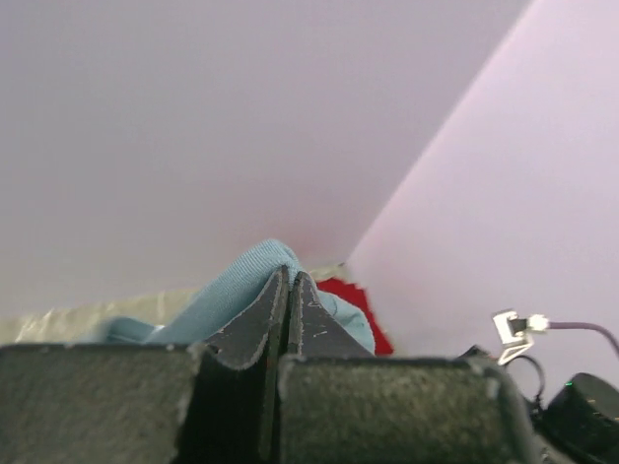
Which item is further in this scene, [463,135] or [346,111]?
[463,135]

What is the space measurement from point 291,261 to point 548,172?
68.8 cm

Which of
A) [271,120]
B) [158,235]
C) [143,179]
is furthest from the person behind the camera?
[158,235]

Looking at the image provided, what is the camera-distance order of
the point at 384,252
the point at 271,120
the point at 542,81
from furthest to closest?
the point at 384,252 → the point at 542,81 → the point at 271,120

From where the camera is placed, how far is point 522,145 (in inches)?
27.68

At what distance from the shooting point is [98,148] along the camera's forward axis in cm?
45.9

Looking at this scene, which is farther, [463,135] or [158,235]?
[463,135]

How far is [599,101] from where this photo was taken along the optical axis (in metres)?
0.614

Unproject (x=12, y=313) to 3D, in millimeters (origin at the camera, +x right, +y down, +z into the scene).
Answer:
(-447, 123, 574)

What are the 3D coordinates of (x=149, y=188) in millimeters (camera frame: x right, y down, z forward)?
(-225, -61, 542)

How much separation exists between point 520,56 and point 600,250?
0.369 metres

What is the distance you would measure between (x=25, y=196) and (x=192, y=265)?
0.313 m

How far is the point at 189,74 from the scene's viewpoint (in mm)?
451

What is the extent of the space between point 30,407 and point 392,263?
0.941 m

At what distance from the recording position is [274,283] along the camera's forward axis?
0.419 feet

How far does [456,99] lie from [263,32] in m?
0.472

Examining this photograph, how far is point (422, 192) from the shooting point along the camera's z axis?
2.845 feet

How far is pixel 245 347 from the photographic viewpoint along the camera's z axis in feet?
0.251

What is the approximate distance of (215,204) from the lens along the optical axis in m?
0.636

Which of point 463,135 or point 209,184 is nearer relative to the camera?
point 209,184

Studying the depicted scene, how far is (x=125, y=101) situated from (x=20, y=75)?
0.097m

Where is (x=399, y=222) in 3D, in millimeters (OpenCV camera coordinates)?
(215, -23, 919)

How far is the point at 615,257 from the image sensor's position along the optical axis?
2.003 feet
